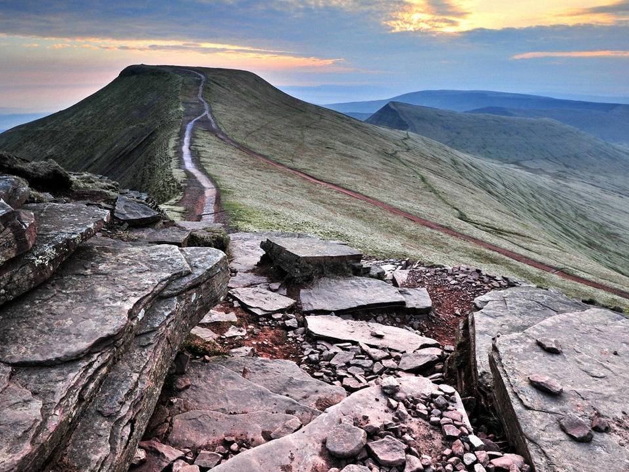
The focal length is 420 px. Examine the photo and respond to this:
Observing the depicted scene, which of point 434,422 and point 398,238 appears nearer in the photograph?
point 434,422

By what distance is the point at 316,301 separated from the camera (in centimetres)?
1652

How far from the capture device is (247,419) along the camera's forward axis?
9083mm

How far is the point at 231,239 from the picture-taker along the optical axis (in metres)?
24.4

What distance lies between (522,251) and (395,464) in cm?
5545

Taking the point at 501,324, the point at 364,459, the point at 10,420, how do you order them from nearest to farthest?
the point at 10,420
the point at 364,459
the point at 501,324

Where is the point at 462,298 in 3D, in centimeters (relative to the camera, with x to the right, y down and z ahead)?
(753, 319, 2127)

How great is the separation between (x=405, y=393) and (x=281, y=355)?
4419 millimetres

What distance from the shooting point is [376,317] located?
16724 mm

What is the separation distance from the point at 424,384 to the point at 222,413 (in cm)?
499

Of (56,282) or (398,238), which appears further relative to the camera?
(398,238)

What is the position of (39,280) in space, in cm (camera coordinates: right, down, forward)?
(-574, 92, 868)

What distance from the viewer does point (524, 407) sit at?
30.0 feet

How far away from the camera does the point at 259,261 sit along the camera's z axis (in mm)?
19916

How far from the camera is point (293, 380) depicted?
11.1 meters

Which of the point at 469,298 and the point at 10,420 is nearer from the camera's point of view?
the point at 10,420

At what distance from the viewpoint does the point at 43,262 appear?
28.8ft

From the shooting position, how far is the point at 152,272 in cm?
1026

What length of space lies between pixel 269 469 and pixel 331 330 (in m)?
7.04

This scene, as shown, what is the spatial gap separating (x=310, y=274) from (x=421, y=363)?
6.78m

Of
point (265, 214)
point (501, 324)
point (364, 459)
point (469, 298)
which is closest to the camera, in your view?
point (364, 459)

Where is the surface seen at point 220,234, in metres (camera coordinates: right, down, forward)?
(-4.69, -0.07, 20.85)

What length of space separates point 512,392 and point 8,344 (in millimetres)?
10263
